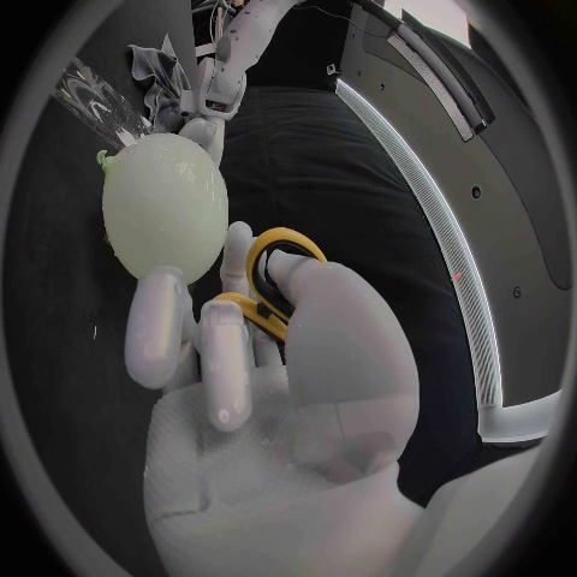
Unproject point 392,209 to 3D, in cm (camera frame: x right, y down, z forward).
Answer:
(82.4, -47.3, 101.4)

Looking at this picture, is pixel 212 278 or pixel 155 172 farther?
pixel 212 278

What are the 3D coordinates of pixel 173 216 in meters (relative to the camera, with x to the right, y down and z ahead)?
(-0.104, -0.053, 0.127)

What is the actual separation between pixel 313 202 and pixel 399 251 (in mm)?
632

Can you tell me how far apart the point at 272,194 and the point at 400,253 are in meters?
0.880

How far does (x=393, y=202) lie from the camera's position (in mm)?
1045

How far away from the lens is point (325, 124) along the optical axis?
1.278 meters

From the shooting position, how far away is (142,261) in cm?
13.0

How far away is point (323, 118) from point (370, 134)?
593 millimetres

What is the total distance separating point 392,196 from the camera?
3.494 ft

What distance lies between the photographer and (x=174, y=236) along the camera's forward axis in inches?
5.33

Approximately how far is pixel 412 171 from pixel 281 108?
1389 millimetres

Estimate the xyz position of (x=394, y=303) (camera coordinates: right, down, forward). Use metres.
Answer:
(0.635, 0.073, 0.799)

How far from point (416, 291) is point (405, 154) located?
3.652ft

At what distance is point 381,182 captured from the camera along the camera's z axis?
1099 mm

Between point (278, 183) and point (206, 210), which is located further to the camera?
point (278, 183)

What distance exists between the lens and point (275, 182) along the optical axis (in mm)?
911

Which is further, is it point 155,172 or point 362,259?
point 362,259

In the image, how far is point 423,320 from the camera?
0.798 m

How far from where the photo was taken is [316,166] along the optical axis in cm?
101.7

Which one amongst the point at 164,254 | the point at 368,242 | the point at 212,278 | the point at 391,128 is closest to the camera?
the point at 164,254

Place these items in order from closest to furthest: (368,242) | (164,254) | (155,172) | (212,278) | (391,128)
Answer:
1. (155,172)
2. (164,254)
3. (212,278)
4. (368,242)
5. (391,128)

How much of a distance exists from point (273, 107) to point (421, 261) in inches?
70.23
